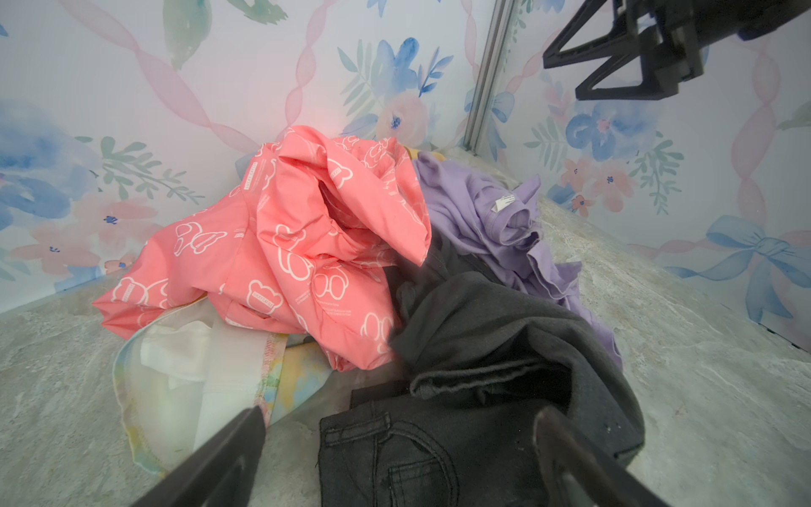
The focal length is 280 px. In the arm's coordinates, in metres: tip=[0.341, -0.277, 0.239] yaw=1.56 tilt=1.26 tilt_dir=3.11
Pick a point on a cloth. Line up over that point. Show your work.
Cloth: at (485, 217)
Where the gripper would land: (383, 499)
Error right in the picture ≈ 0.126 m
Error up in the picture ≈ 0.267 m
Picture right, in the arm's axes = (cos(yaw), sin(yaw)) = (cos(1.56), sin(1.56)) = (0.011, 1.000)
Picture up, in the arm's axes = (-sin(yaw), cos(yaw)) = (-1.000, 0.011)
Move = error right × picture right + error up × picture up = 0.126 × (0.011, 1.000) + 0.267 × (-1.000, 0.011) = (-0.266, 0.129) m
Target = tip + move = (0.341, -0.277) + (-0.266, 0.129) = (0.075, -0.148) m
Distance to move = √((-0.266)² + 0.129²) = 0.296 m
Already lined up (within 0.02 m)? 0.296 ≥ 0.02, so no
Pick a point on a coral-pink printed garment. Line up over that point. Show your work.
Coral-pink printed garment: at (285, 252)
Where the gripper would land: (383, 499)
Error right in the picture ≈ -0.091 m
Error up in the picture ≈ 0.147 m
Picture right, in the arm's axes = (cos(yaw), sin(yaw)) = (cos(1.56), sin(1.56)) = (0.011, 1.000)
Picture up, in the arm's axes = (-sin(yaw), cos(yaw)) = (-1.000, 0.011)
Move = error right × picture right + error up × picture up = -0.091 × (0.011, 1.000) + 0.147 × (-1.000, 0.011) = (-0.148, -0.089) m
Target = tip + move = (0.341, -0.277) + (-0.148, -0.089) = (0.193, -0.366) m
Distance to move = √((-0.148)² + (-0.089)²) = 0.173 m
Already lined up (within 0.02 m)? 0.173 ≥ 0.02, so no
